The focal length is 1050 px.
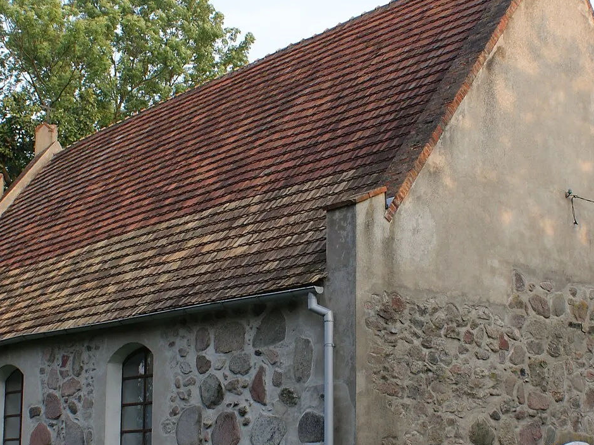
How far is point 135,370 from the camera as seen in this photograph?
42.1 ft

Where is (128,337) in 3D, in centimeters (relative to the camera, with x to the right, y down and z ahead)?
(-204, 139, 1262)

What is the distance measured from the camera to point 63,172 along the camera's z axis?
20310 mm

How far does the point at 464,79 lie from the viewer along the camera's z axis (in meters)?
11.9

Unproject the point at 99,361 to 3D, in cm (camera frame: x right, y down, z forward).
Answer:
(-246, 173, 1300)

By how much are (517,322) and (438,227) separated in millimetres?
1673

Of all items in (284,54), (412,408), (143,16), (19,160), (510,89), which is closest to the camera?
(412,408)

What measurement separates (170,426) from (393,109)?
14.9 feet

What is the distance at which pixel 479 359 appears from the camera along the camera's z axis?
1136 centimetres

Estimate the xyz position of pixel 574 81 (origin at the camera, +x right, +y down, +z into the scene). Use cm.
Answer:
(367, -186, 1391)

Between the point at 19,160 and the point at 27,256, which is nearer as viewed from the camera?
the point at 27,256

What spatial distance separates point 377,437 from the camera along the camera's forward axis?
1004 centimetres

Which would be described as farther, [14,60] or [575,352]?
[14,60]

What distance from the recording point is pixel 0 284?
16.9 metres

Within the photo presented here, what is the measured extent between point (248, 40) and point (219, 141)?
1885 cm

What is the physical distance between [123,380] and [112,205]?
406cm

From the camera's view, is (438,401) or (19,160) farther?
(19,160)

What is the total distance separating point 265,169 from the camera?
1339 centimetres

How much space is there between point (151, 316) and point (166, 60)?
21.2m

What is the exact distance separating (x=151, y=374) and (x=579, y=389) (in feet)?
17.0

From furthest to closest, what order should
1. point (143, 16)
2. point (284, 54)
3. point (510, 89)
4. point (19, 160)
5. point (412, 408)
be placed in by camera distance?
point (143, 16)
point (19, 160)
point (284, 54)
point (510, 89)
point (412, 408)

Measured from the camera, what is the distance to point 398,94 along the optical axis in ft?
41.9

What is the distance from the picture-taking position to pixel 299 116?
14.2 meters
